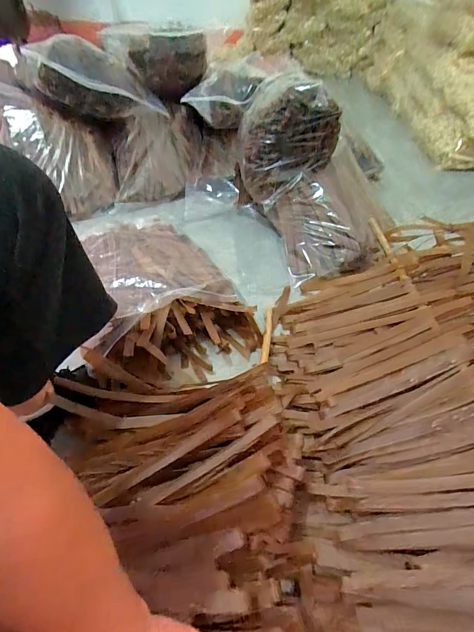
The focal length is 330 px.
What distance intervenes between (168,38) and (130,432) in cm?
116.2

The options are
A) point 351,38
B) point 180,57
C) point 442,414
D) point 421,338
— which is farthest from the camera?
point 351,38

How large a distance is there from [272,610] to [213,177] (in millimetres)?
1097

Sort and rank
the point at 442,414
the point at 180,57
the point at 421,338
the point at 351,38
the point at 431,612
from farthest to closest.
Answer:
the point at 351,38 > the point at 180,57 > the point at 421,338 > the point at 442,414 > the point at 431,612

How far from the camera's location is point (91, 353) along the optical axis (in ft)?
2.03

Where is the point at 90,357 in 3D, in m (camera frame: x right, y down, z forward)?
(-0.271, 0.078, 0.617)

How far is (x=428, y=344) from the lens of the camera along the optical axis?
600 millimetres

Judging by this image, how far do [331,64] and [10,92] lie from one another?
6.849ft

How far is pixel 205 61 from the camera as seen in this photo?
1.09m

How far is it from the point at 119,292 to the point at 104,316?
0.09 m

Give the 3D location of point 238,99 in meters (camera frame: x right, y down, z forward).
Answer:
(0.005, -0.733, 1.126)

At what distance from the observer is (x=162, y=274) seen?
0.73m

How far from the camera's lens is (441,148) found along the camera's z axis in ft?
4.79

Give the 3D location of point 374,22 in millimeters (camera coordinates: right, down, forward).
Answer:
(801, -1710, 1942)

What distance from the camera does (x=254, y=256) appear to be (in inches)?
39.68

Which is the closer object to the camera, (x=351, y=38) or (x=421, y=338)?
(x=421, y=338)

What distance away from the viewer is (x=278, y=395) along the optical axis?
66.5 cm

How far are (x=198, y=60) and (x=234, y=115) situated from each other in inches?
7.73

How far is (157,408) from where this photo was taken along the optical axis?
1.859 feet

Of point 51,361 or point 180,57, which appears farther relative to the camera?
point 180,57

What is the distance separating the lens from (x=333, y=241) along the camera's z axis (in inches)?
36.09

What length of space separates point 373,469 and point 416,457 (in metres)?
0.07

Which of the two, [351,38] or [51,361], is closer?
[51,361]
